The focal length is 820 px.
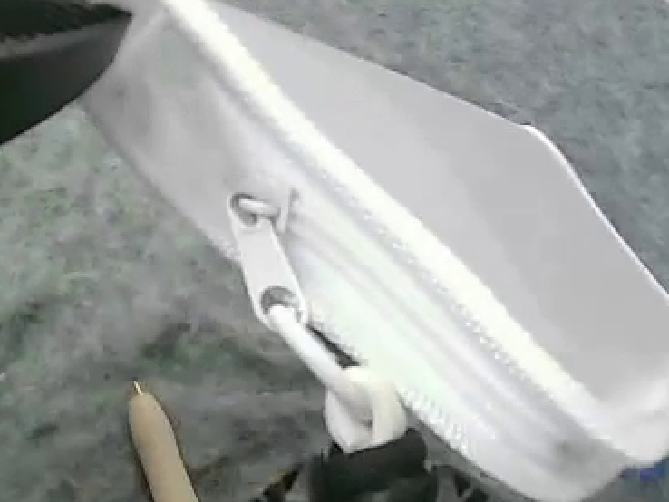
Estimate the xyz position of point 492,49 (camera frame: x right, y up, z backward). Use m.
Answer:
(0.067, 0.085, -0.350)

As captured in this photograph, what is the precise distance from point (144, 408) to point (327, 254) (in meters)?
0.123

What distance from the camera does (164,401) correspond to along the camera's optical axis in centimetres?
24.4

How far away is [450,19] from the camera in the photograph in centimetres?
35.6

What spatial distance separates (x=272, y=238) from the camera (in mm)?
137

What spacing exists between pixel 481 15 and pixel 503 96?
46mm

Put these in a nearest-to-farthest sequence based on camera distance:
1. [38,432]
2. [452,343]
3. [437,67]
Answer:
[452,343] < [38,432] < [437,67]

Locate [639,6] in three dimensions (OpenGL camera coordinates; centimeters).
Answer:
(14.4, 11.6, -38.5)

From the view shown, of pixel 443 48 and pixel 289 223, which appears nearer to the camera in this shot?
pixel 289 223

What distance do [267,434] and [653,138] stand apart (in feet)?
0.691

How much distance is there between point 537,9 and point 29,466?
0.278 metres

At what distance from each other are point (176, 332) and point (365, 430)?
140mm

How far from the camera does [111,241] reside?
0.270 metres

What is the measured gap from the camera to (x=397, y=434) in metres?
0.123

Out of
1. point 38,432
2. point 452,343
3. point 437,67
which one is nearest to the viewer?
point 452,343

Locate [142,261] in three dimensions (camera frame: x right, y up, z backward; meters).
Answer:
(-0.060, -0.004, -0.268)

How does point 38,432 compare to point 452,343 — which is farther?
point 38,432

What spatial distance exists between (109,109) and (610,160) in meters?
0.225

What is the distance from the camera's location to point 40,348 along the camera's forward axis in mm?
248

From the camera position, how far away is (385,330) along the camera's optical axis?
130 mm

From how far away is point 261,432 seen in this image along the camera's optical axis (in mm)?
243

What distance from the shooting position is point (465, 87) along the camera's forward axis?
33.7 centimetres
